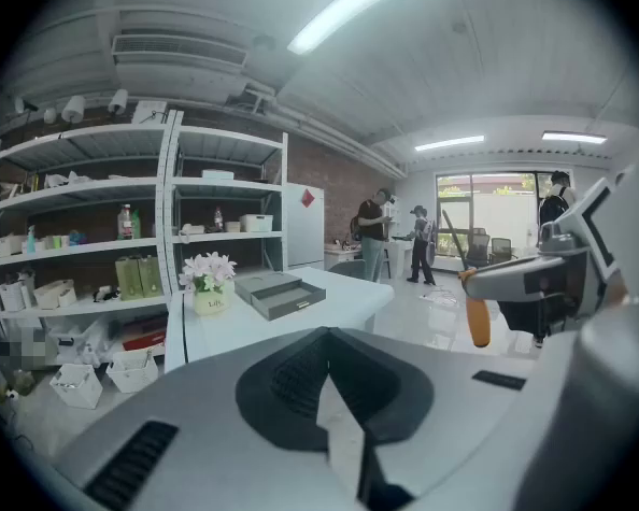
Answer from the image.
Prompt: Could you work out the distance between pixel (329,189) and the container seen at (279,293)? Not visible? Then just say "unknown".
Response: 7.9 ft

